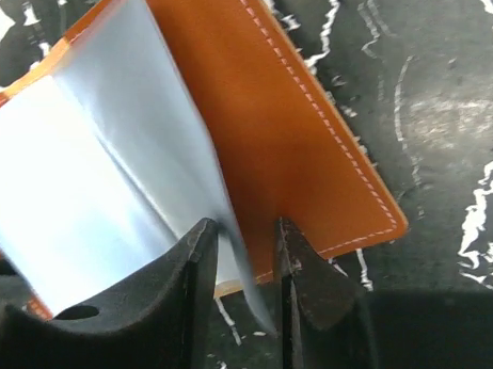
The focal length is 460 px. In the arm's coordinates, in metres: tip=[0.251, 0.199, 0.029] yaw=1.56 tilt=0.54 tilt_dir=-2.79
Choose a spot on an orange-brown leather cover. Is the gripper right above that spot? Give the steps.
Orange-brown leather cover: at (298, 172)
Where the gripper would land: (249, 215)
Gap right in the image ≈ 0.016 m
Gap up in the image ≈ 0.017 m
Image right, in the arm's axes = (cos(yaw), sin(yaw)) = (cos(1.56), sin(1.56)) = (0.011, 1.000)
Image up, in the arm's axes = (-sin(yaw), cos(yaw)) = (-1.000, 0.011)
Move = gap right * image right + gap up * image up = 0.016 * (0.011, 1.000) + 0.017 * (-1.000, 0.011) = (-0.017, 0.016) m
Goal = tip + move = (0.251, 0.199) + (-0.017, 0.016) = (0.234, 0.215) m
Distance to move = sqrt((-0.017)^2 + 0.016^2) = 0.023 m
Lined up (within 0.02 m)? 0.023 >= 0.02, so no
